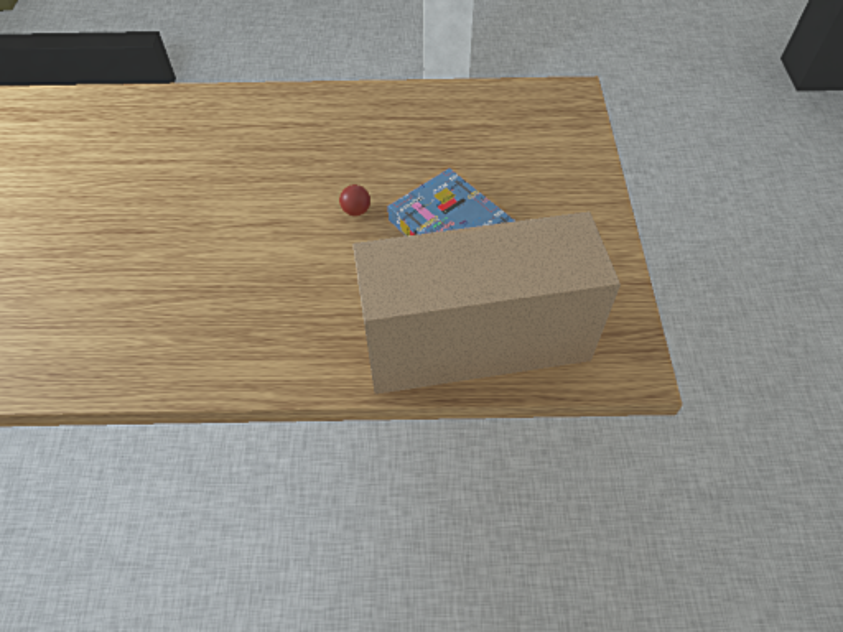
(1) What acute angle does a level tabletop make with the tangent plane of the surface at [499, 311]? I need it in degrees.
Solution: 90°
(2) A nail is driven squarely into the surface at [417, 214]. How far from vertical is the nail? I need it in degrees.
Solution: 0°
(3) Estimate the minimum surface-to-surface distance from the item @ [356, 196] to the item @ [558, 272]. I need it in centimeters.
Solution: 16.6 centimetres
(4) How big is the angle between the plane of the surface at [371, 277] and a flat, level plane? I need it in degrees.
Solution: 0°
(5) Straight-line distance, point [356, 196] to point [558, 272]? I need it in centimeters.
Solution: 33.4 centimetres
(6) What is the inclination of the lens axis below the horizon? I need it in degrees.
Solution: 56°
